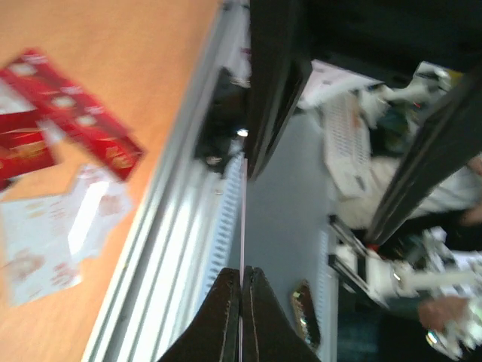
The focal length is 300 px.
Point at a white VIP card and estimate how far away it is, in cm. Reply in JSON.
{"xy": [42, 269], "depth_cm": 25.4}
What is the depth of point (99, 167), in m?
0.31
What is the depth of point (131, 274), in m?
0.32
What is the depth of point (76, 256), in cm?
27.7
